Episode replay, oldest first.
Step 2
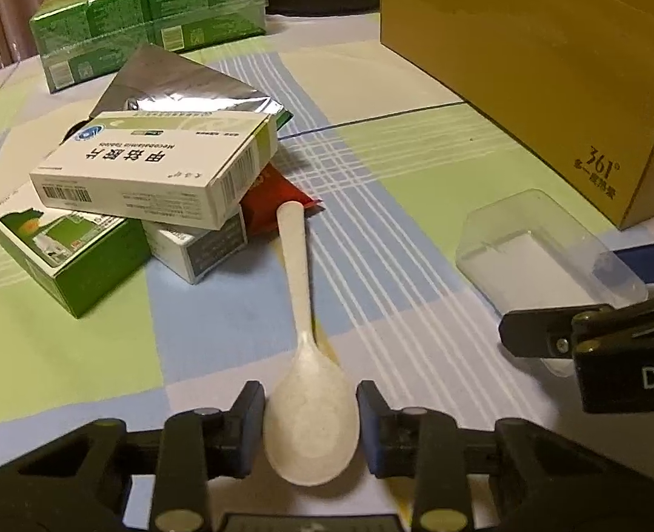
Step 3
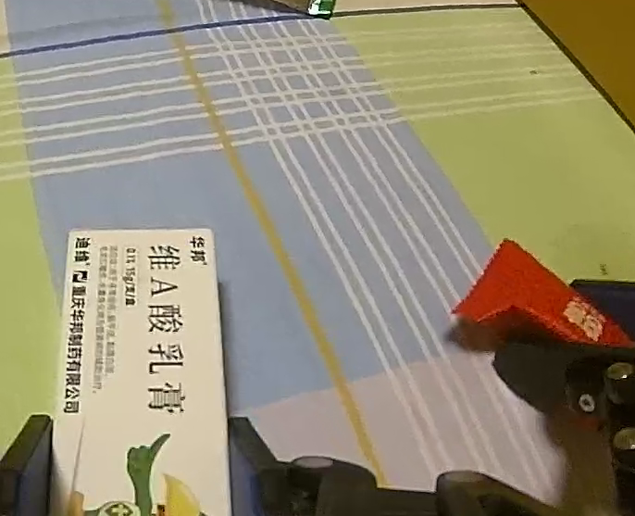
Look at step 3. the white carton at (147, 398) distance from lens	5.6 in
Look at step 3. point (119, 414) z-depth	5.4 in
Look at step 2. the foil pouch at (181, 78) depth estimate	10.7 in
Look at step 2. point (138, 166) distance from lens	7.6 in
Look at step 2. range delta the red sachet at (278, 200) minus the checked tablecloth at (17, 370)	2.3 in
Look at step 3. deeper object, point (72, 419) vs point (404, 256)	point (404, 256)
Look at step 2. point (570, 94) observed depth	9.3 in
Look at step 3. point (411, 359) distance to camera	7.9 in
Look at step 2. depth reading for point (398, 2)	15.0 in
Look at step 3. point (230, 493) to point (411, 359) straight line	3.3 in
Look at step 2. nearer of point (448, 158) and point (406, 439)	point (406, 439)
